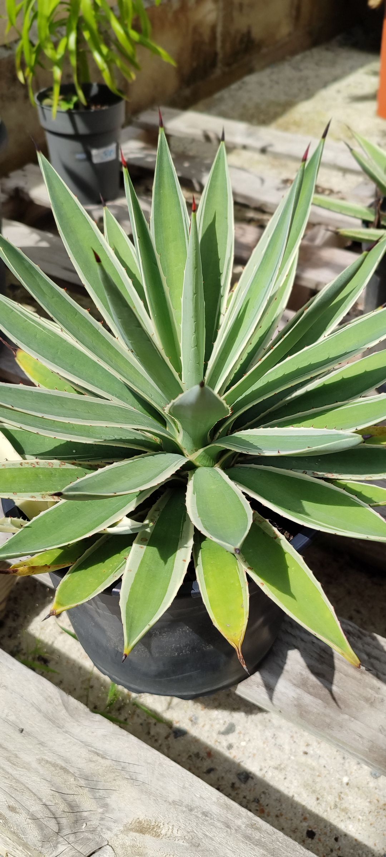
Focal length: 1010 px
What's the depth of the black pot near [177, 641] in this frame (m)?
Approximately 1.170 metres.
